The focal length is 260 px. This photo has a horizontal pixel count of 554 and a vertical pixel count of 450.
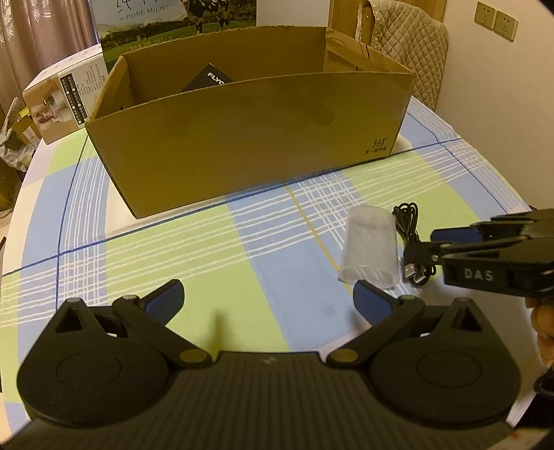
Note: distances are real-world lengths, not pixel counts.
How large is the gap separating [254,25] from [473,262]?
44.9 centimetres

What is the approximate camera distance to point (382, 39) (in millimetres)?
548

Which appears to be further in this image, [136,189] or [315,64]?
[315,64]

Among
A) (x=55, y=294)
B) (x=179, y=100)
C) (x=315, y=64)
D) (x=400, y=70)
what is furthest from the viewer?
(x=315, y=64)

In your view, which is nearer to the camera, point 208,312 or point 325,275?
point 208,312

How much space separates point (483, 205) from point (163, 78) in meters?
0.490

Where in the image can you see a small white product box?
(62,100)

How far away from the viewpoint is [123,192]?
8.48 inches

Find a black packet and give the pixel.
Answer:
(207, 80)

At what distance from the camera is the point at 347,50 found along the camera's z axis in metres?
0.304

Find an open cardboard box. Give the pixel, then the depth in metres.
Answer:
(249, 138), 0.221 metres

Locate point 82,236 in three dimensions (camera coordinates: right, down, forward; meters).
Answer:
(-0.214, 0.018, 0.236)

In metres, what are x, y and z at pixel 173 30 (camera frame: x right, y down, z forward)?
(-0.155, -0.301, 0.305)

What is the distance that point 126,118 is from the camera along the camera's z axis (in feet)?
0.529

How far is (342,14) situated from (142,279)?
751mm

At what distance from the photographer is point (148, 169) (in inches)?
8.12

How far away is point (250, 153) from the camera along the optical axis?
23.6 centimetres

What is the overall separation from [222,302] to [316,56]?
39.5 centimetres

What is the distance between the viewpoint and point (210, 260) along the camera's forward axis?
0.228 meters

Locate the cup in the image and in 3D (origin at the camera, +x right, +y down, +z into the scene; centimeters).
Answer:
(368, 250), at (8.3, 2.6, 20.9)

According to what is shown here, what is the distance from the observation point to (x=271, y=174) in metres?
0.269

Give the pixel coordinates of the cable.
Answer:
[410,238]
